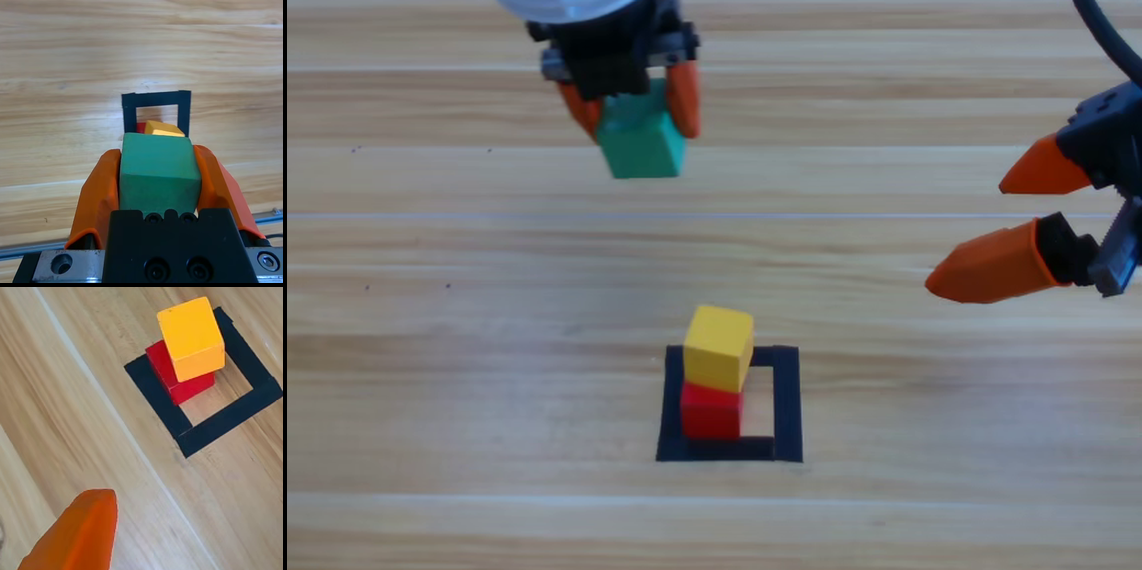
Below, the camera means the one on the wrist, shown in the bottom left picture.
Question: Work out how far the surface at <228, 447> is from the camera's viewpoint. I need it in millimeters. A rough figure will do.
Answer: 361

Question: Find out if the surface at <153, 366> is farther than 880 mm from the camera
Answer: no

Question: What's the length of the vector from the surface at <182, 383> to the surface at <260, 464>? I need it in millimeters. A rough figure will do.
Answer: 92

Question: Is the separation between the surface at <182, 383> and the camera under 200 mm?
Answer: no

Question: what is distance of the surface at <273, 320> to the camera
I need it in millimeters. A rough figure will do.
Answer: 385

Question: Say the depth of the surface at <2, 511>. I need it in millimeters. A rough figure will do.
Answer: 387

